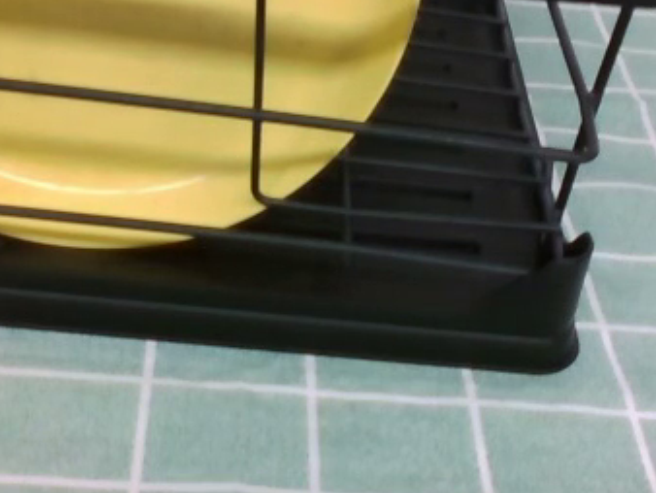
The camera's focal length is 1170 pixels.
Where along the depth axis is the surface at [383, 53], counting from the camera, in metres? 0.33 m
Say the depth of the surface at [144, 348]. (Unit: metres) 0.33 m
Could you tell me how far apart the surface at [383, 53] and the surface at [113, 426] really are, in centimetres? 13 cm
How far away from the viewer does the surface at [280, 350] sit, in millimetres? 336 mm
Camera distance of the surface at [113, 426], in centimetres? 31 cm
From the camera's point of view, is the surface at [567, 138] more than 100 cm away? no
